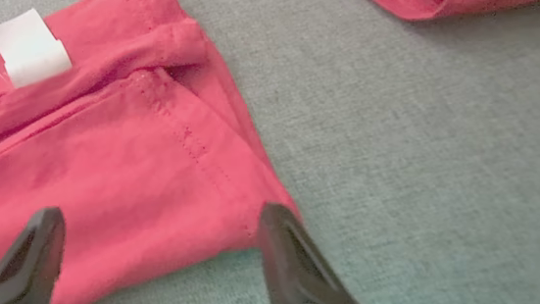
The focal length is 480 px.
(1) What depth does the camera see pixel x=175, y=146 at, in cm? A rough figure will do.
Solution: About 17cm.
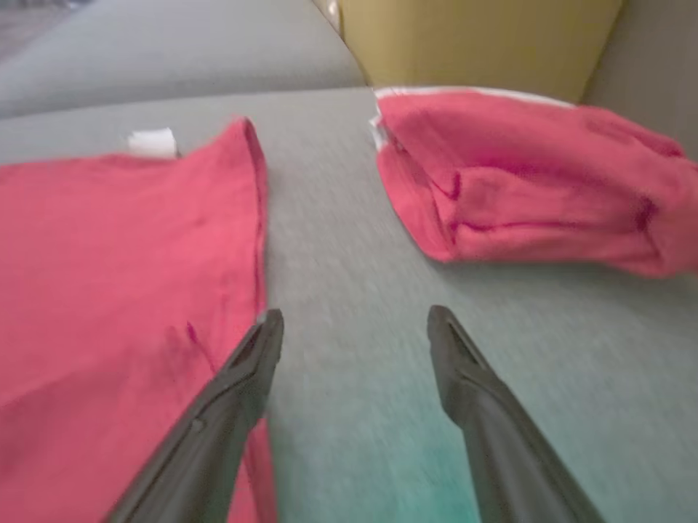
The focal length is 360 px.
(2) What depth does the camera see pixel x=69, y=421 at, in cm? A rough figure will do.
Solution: About 11cm.
